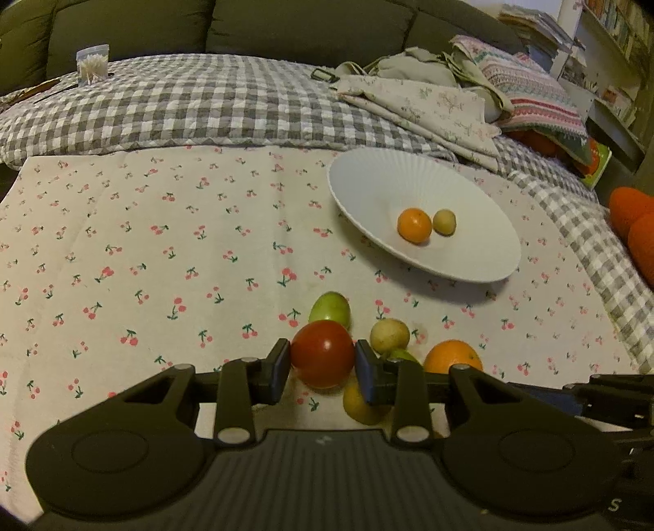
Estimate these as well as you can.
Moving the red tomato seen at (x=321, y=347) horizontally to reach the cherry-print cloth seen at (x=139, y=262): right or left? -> left
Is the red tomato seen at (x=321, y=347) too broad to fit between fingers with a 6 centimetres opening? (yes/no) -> no
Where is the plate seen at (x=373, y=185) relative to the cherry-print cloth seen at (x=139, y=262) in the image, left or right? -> right
